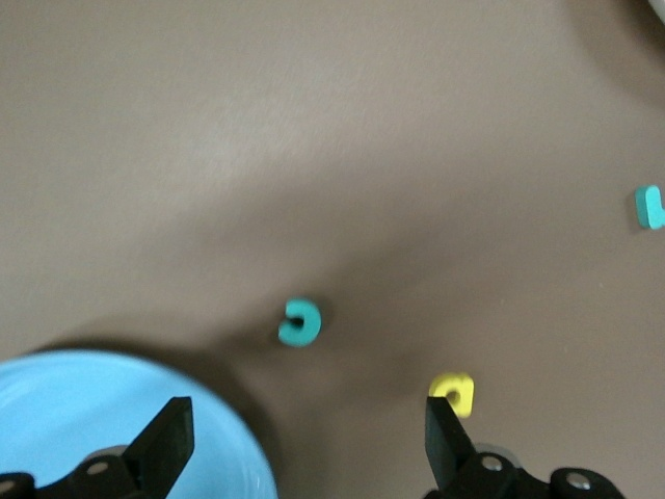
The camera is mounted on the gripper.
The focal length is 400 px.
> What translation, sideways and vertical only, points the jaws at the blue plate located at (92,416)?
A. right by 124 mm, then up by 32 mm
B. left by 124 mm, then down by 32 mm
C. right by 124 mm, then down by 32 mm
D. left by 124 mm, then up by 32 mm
B. left by 124 mm, then down by 32 mm
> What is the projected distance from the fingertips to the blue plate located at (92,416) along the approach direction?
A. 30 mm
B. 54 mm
B. 54 mm
